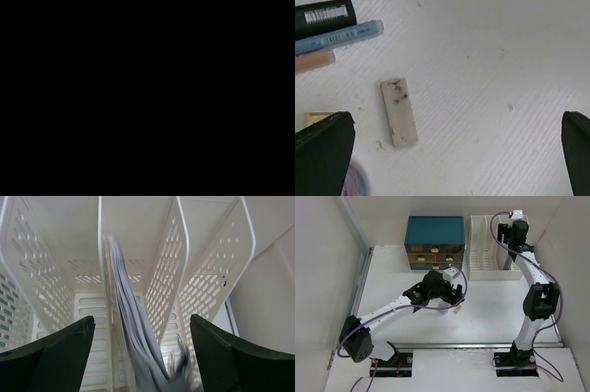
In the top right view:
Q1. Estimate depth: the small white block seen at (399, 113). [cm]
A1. 31.5cm

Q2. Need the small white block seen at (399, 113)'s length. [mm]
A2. 58mm

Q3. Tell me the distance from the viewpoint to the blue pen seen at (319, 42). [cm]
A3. 30.6cm

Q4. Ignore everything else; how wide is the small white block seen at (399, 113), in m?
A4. 0.021m

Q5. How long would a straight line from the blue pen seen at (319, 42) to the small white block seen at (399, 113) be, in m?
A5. 0.085m

